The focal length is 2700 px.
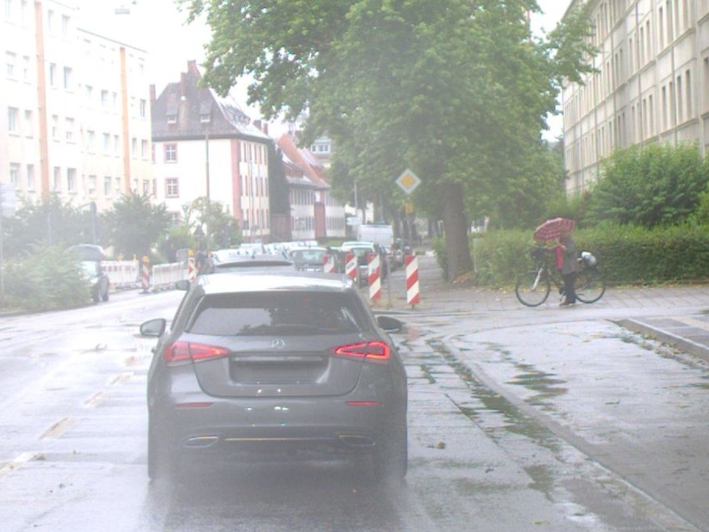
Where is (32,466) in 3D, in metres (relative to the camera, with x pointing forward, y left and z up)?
(19.85, 2.37, -1.46)

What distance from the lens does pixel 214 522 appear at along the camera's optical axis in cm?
1736

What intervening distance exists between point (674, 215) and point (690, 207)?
22.8 inches

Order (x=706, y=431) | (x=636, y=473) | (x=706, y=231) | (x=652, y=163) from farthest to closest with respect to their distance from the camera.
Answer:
(x=652, y=163) > (x=706, y=231) > (x=706, y=431) > (x=636, y=473)

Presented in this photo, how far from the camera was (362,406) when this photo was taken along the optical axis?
17.4 metres

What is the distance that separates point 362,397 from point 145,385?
1401 millimetres

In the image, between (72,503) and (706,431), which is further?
(706,431)

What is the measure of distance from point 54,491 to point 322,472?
1.72m

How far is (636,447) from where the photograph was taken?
2083 cm

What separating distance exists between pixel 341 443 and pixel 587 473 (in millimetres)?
2321

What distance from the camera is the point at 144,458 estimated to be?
1746 centimetres

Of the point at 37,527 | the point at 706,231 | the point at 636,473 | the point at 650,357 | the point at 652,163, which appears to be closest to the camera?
the point at 37,527

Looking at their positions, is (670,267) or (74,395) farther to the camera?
(670,267)

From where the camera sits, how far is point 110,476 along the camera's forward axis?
57.2ft

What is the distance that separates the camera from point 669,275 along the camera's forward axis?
62158mm

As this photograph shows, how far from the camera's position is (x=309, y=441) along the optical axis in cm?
1745

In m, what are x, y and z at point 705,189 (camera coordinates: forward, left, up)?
(64.83, -8.38, 1.81)

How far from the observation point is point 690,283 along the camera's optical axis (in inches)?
2403

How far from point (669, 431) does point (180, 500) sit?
256 inches

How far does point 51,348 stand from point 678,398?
11.1 m

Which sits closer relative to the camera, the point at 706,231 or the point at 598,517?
the point at 598,517

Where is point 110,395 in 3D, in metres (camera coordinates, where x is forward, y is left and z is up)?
(17.37, 1.57, -0.83)

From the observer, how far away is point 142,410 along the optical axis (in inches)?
685
